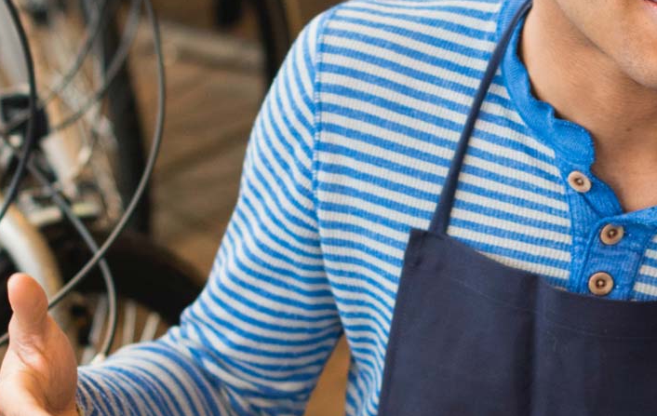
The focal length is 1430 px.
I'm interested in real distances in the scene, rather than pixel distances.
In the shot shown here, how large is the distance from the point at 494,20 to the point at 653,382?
30cm

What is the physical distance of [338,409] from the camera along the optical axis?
2.38m

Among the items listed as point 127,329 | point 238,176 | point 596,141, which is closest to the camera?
point 596,141

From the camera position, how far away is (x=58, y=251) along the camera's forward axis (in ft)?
4.85

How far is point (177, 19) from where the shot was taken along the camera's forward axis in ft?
11.5

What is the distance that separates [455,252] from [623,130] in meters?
0.15

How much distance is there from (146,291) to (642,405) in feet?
2.15

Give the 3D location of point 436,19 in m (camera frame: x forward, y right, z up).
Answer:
(1.11, 0.08, 0.15)

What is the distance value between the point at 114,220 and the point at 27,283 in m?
0.74

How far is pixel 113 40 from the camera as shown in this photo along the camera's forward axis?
2223mm

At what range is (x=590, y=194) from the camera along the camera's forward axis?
40.1 inches

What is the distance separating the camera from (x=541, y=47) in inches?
41.2

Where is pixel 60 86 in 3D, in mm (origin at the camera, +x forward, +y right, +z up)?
(1415, -265, 121)

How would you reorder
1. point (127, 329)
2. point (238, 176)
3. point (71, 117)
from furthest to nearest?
point (238, 176)
point (127, 329)
point (71, 117)

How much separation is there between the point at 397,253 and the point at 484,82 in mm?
143

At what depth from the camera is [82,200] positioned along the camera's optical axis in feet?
4.98

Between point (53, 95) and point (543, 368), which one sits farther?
point (53, 95)

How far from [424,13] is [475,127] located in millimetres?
113

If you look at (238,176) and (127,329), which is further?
(238,176)

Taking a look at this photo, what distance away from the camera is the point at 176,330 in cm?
119

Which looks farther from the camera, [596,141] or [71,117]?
[71,117]

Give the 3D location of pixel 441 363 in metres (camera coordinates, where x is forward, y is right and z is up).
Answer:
(1.06, 0.08, -0.11)

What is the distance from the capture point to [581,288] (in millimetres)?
1028
